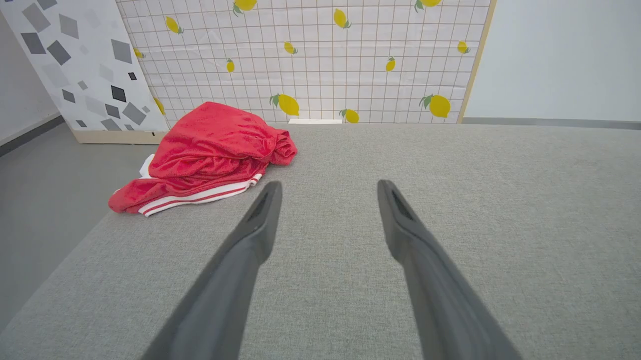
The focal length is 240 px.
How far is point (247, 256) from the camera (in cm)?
7.3
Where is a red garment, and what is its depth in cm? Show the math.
Location: (219, 148)
Endpoints: (173, 127), (216, 199)
Span in the image = sqrt((216 - 173)^2 + (199 - 127)^2) = 84 px
Actual span: about 11.2 cm
Depth = focal length * actual span / span in the image = 240 * 11.2 / 84 = 32.0 cm
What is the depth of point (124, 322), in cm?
20.1
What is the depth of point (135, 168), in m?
1.025
